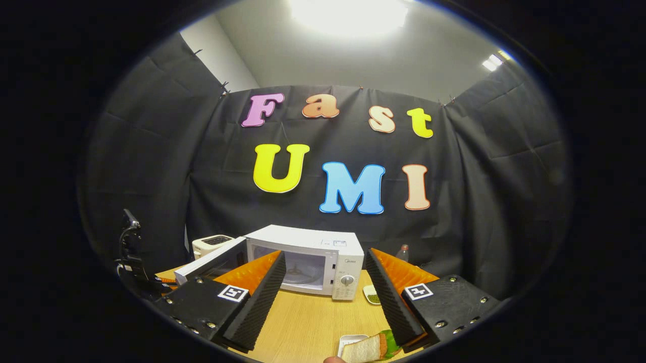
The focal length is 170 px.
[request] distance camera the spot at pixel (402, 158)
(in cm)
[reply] Approx. 89.1 cm.
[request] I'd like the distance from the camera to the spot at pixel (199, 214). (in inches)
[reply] Approx. 32.3 in.
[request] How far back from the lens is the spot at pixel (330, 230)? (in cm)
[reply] Approx. 83.0 cm.
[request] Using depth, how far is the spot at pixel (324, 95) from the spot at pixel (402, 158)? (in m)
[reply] Approx. 0.718 m.
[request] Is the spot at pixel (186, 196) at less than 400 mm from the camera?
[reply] No.
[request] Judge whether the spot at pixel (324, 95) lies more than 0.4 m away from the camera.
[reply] Yes.
